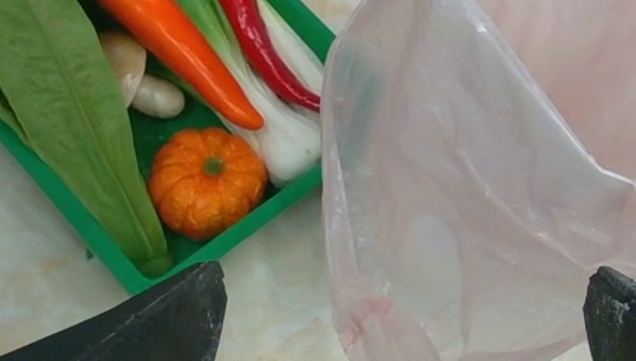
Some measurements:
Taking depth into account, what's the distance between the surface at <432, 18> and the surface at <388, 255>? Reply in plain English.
My estimate is 4.8in.
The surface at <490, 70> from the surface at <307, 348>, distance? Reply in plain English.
It comes to 11.1in.
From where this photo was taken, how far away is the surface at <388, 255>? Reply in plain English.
Roughly 12.0in from the viewpoint.
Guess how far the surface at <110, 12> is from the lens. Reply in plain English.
17.5in or so.
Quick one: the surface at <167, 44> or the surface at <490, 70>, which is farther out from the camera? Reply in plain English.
That's the surface at <167, 44>.
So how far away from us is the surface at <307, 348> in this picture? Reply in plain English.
The surface at <307, 348> sits about 17.4in away.
